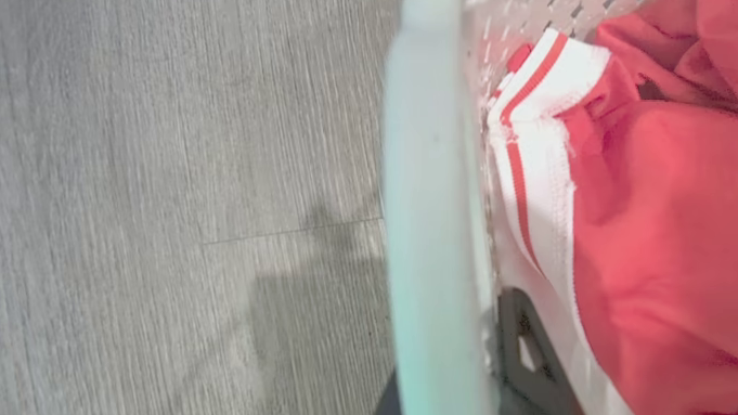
Question: Tell me how far into the scene the point at [115, 211] sits, measured from the camera.
Answer: Estimated at 12.3 inches.

Question: Depth estimate for the point at [701, 315], please.
Answer: About 5.6 inches.

Question: What's the depth of the point at [144, 364] in this frame?
Answer: Estimated at 12.1 inches.

Question: I want to know how far the point at [205, 70] is from the point at [144, 364].
Answer: Somewhere around 6.2 inches.

Question: How far does the camera sit from the point at [630, 249]?
Answer: Depth: 5.7 inches.

Question: please estimate depth for the point at [328, 397]
Answer: Roughly 11.4 inches.

